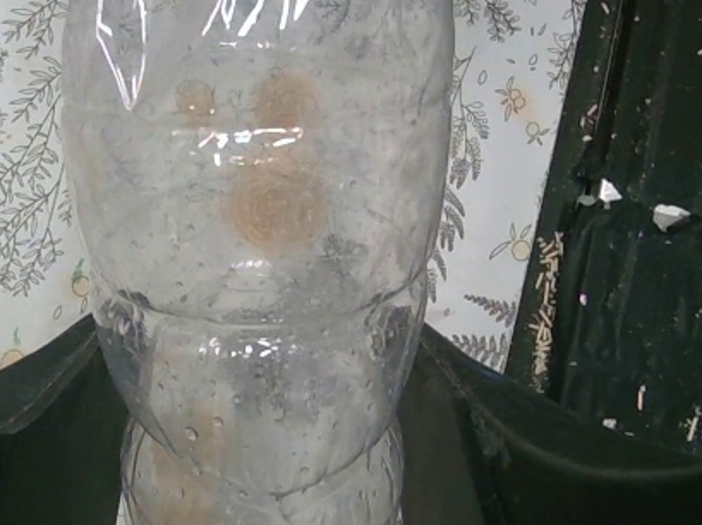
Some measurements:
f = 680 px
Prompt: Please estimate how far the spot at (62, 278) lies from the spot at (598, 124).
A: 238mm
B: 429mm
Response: A

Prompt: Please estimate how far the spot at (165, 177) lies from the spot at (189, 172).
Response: 3mm

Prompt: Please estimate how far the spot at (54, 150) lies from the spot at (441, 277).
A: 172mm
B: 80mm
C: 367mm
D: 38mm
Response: A

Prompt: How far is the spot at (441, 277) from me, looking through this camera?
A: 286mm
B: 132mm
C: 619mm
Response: A

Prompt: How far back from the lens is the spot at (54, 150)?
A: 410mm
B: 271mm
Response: B

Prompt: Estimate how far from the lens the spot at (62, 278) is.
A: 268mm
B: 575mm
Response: A

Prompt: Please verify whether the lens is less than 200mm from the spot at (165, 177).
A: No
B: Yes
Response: B

